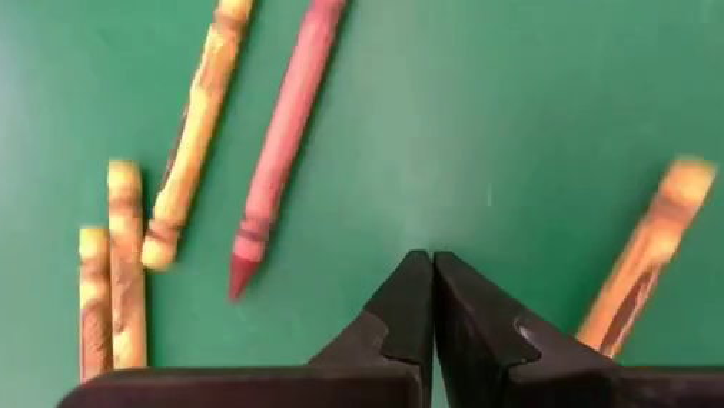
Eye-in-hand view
How far back from the lens is the point at (x=92, y=168), in cm?
14.7 cm.
Is the point at (x=29, y=239) set back farther from the camera than the point at (x=325, y=26)?
yes
the point at (x=27, y=199) vs the point at (x=460, y=301), which is further away
The point at (x=27, y=199) sits farther back.
